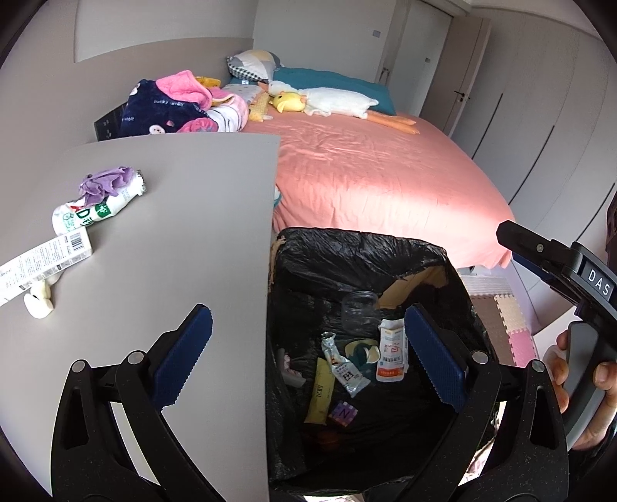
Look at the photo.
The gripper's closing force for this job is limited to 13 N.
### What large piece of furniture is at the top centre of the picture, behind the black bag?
A bed

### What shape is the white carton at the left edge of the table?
It is a long, narrow rectangular box.

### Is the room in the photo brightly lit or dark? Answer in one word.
Bright

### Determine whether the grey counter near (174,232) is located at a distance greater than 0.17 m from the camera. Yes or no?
yes

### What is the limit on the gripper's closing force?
13 N

